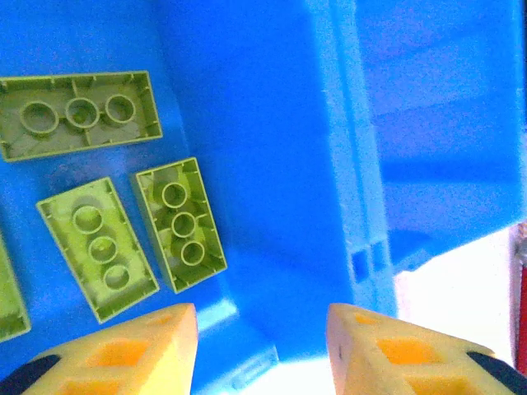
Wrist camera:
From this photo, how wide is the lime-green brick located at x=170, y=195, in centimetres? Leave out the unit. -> 3.2
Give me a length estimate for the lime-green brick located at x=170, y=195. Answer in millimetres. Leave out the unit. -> 63
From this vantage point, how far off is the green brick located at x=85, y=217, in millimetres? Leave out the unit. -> 151
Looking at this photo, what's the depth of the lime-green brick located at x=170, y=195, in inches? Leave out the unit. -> 6.7
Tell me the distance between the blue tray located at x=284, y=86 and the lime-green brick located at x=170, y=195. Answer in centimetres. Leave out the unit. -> 8.9
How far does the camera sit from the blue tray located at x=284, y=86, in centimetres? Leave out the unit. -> 11.2
